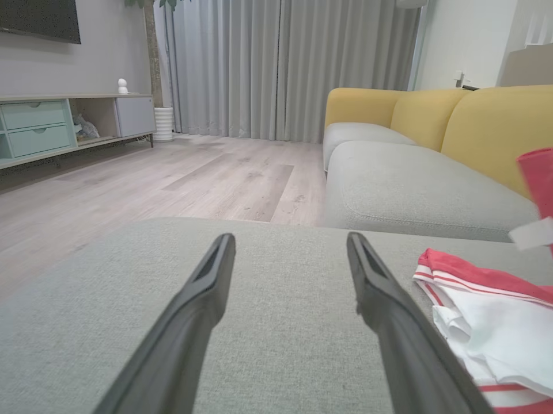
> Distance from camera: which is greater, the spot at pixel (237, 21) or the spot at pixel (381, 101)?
the spot at pixel (237, 21)
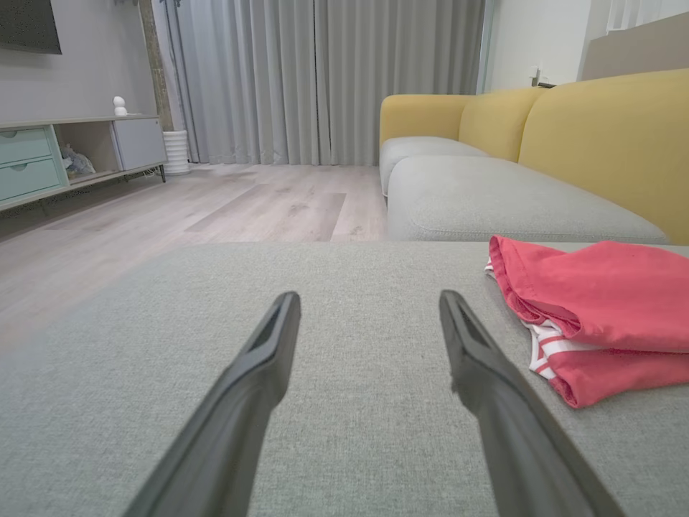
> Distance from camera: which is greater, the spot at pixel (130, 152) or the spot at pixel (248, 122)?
the spot at pixel (248, 122)
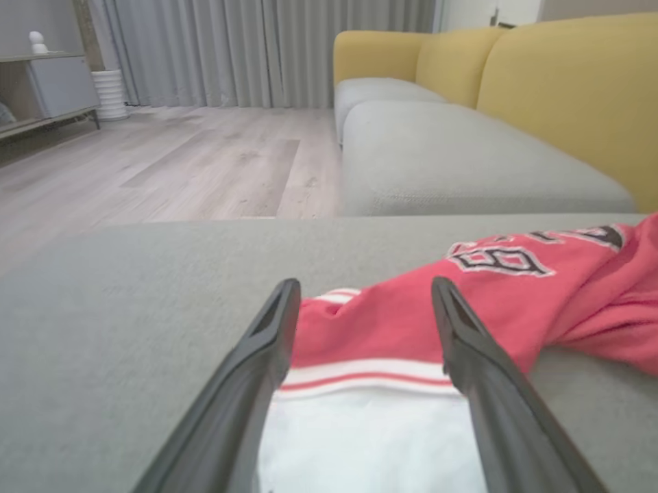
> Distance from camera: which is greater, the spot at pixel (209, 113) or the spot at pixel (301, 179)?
the spot at pixel (209, 113)
